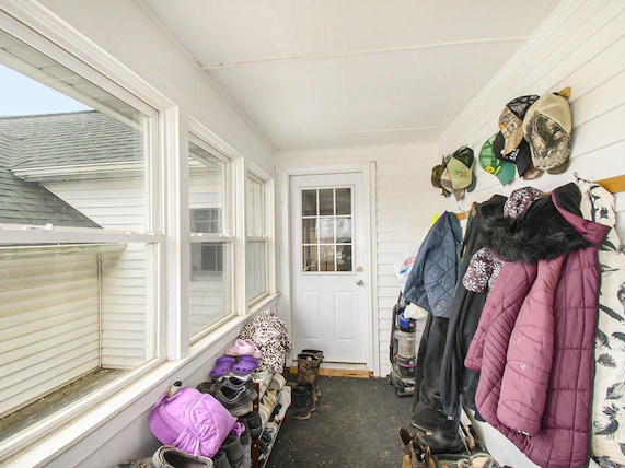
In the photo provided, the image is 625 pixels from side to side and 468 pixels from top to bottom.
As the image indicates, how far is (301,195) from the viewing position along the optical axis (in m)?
3.10

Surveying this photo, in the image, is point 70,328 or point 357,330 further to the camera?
point 357,330

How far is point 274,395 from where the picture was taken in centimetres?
189

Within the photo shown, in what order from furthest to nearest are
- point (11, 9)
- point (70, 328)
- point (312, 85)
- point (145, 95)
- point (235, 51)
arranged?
point (312, 85) → point (235, 51) → point (145, 95) → point (70, 328) → point (11, 9)

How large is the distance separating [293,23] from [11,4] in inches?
37.3

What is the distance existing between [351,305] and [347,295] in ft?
0.38

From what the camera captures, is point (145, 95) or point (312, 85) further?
point (312, 85)

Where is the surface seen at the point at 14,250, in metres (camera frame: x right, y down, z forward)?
(-0.86, 0.05, 0.78)

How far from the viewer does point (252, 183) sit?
107 inches

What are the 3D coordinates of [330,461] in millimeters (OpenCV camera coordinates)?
(113, 1494, 1799)

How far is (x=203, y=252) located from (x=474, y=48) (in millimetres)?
1906

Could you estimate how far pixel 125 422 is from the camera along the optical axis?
1.00 metres

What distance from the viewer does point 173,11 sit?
3.75ft

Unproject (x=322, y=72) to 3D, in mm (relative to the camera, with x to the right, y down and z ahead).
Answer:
(56, -948, 1612)

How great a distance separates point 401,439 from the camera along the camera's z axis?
1727 millimetres

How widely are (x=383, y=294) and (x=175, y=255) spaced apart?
2.21 m

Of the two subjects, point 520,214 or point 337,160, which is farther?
point 337,160

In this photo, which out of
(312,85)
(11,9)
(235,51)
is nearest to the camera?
(11,9)

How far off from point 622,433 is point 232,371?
1646 mm

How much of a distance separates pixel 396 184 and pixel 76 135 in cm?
263

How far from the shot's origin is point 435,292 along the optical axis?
5.72ft

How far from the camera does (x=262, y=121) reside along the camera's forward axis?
2.30 metres

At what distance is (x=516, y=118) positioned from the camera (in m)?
1.26
